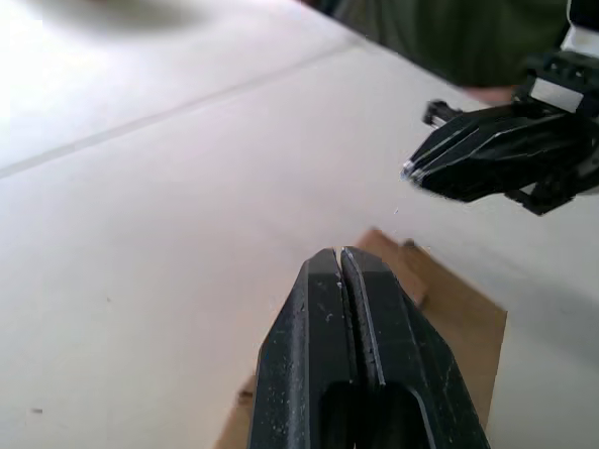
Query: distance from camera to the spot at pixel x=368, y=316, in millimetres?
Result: 66 mm
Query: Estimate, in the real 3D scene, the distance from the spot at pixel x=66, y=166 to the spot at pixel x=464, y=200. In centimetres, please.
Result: 21 cm
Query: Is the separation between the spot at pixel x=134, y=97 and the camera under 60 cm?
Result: yes
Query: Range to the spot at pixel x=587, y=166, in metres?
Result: 0.16 m
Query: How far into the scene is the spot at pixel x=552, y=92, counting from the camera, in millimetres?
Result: 154 mm
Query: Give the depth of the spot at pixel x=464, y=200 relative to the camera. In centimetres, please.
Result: 15 cm
